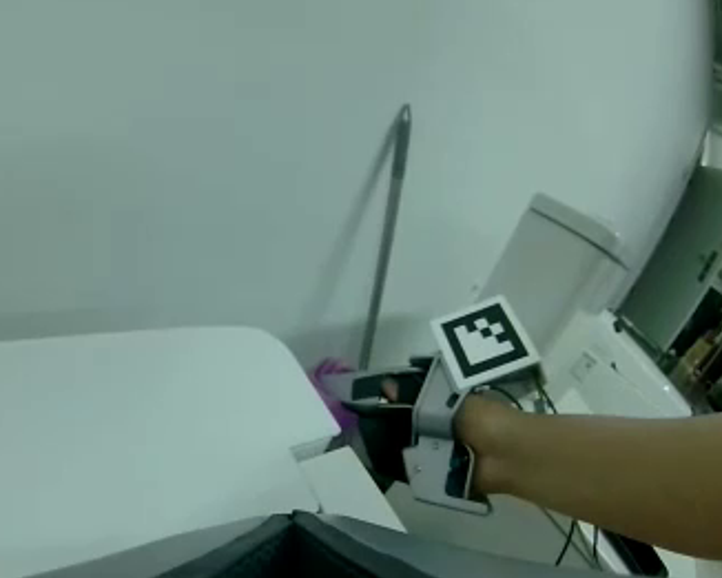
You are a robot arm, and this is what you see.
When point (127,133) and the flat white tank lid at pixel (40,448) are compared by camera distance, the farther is point (127,133).
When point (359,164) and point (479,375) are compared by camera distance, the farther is point (359,164).
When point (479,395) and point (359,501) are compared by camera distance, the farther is point (479,395).
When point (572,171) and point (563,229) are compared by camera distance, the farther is point (572,171).
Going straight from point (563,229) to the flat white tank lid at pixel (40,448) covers 56cm.
